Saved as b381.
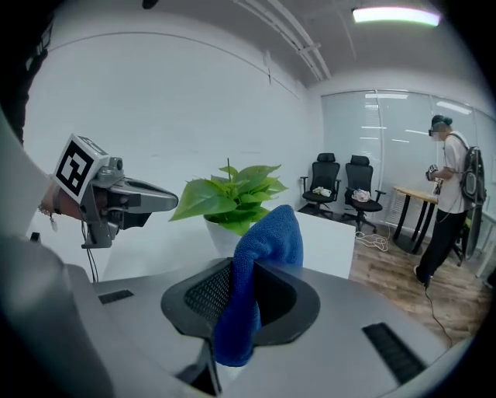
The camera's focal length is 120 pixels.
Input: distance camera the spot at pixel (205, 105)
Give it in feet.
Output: 2.3
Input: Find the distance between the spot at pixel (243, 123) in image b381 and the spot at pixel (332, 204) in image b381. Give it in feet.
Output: 7.0
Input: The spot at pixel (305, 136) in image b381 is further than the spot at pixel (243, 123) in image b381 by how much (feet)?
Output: 2.8
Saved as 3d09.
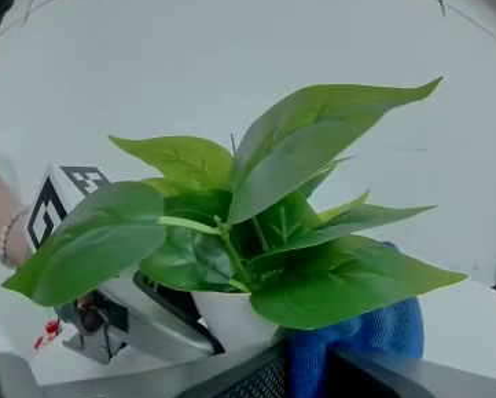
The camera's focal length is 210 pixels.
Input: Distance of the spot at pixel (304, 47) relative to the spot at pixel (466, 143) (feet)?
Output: 3.3
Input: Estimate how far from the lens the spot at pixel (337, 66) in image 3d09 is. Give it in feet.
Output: 2.5
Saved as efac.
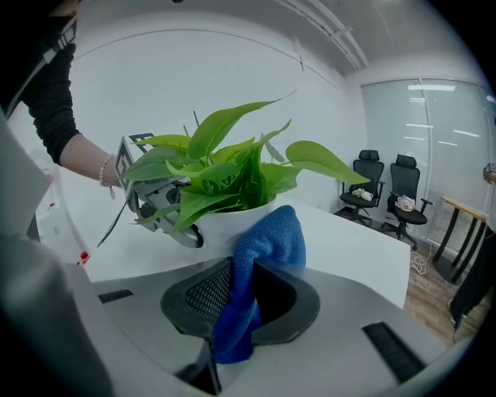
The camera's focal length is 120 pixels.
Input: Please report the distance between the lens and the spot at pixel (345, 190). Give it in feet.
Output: 5.1
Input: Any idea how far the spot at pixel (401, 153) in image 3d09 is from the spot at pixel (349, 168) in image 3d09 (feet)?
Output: 0.9
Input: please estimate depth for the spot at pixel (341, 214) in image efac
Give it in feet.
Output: 5.5
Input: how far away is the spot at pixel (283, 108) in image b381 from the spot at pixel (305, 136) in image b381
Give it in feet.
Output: 2.6
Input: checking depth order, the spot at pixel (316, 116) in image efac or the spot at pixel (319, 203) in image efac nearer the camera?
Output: spot at pixel (316, 116) in image efac
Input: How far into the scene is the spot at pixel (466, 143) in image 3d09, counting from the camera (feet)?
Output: 2.4
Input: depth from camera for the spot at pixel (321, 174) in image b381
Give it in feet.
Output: 6.2
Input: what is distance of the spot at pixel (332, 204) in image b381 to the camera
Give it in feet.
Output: 6.5
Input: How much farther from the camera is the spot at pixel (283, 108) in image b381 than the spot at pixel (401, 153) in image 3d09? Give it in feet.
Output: 1.7
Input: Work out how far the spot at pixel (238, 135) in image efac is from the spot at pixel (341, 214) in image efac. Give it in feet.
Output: 6.7
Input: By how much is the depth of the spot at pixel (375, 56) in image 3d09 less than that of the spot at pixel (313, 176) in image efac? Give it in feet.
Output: 1.5
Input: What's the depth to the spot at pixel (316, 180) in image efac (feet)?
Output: 4.1
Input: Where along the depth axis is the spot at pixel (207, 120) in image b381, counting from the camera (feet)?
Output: 2.5
